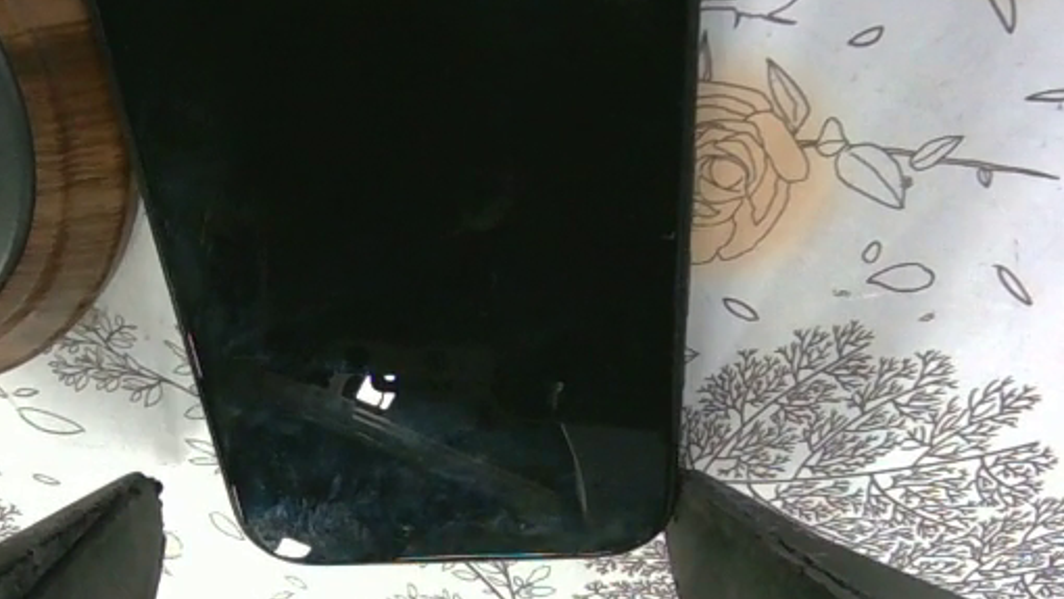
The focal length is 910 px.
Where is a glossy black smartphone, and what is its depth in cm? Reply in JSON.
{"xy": [399, 32], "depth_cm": 10.3}
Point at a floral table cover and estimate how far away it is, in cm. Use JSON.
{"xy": [989, 385], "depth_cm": 13.4}
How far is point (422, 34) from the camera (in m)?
0.103
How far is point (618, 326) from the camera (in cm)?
12.2
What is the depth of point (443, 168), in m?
0.111
